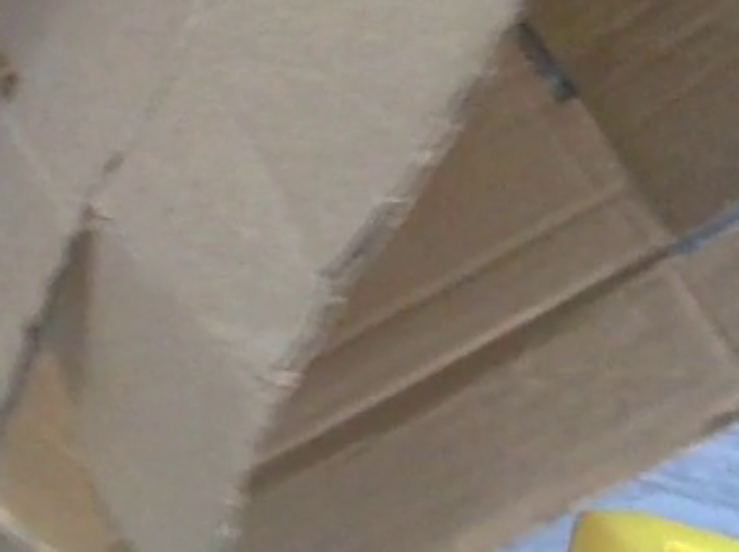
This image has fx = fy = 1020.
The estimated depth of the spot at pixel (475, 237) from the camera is 29.5 cm.
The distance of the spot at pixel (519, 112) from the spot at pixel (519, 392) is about 8.1 cm.
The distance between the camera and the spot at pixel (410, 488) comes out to 28.4 cm.
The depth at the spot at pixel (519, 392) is 28.5 cm.
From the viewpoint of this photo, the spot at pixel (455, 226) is 29.7 cm away.
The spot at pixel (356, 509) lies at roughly 28.5 cm from the camera.
